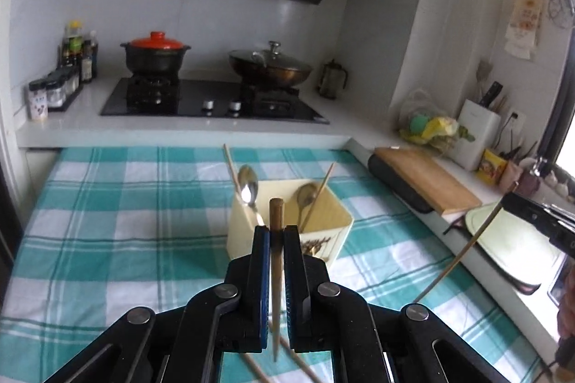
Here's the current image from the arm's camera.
<question>What would the lidded wok at pixel x=271, y=66 measure tip to tip in inches? Leave out the unit.</question>
<answer>11.5</answer>
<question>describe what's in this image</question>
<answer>A black gripper holds a wooden stick upright over a checked tablecloth, in front of a cream container with spoons and sticks, with a stove and cookware behind and another gripper at the right edge.</answer>
<question>distance the gas hob at pixel x=211, y=103 and the teal checked cloth at pixel x=115, y=225
(Unit: inches) Leave out the unit.</question>
<answer>19.9</answer>
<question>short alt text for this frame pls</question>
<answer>Robot gripper holding a chopstick in a kitchen</answer>
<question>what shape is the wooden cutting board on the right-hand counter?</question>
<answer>It's a flat rectangle.</answer>
